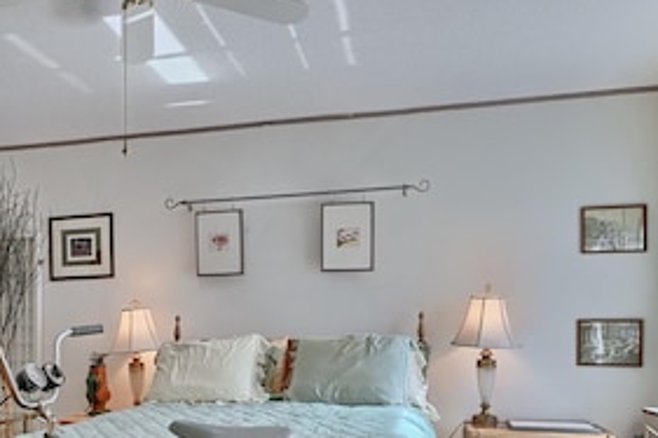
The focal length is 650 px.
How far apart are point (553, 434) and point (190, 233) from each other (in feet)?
8.52

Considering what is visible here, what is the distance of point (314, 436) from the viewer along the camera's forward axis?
2.41 m

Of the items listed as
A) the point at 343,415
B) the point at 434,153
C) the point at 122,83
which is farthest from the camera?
the point at 434,153

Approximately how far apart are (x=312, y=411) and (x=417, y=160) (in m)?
1.93

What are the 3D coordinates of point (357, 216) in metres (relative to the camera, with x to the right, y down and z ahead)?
(0.15, 0.01, 4.40)

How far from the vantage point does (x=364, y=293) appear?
434 cm

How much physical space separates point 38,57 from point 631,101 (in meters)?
3.36

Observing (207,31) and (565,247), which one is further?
(565,247)

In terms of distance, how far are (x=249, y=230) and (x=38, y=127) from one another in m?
1.64

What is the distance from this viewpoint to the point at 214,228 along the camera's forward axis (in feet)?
14.8

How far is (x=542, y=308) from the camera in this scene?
4228mm

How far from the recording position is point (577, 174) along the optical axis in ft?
14.2

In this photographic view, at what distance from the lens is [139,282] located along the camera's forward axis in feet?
15.0

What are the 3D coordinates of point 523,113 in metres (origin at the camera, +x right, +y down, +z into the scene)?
(1.13, -0.60, 4.41)

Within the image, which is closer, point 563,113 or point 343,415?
point 343,415

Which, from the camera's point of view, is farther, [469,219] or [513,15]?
[469,219]

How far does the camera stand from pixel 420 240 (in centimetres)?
436

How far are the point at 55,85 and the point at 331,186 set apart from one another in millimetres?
1843

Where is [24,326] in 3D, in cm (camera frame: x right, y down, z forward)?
(-231, 80, 459)

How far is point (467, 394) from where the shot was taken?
13.6 feet

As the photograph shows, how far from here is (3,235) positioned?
4.52m

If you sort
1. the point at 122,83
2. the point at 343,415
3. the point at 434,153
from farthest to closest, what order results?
the point at 434,153
the point at 122,83
the point at 343,415

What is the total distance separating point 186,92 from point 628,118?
2.60 metres
